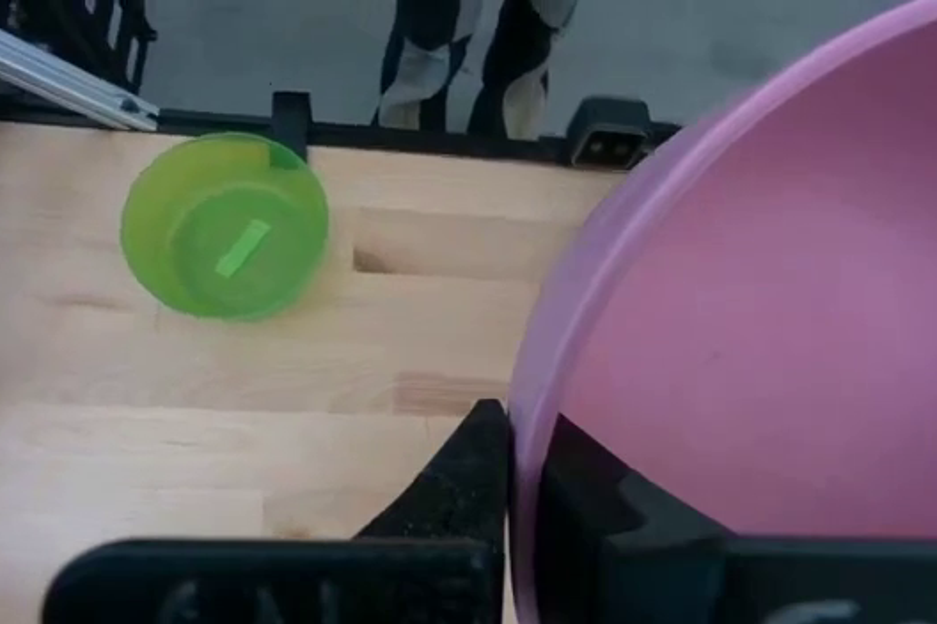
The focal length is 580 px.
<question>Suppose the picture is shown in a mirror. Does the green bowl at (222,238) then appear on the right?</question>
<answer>yes</answer>
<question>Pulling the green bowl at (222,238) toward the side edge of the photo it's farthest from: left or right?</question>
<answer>right</answer>
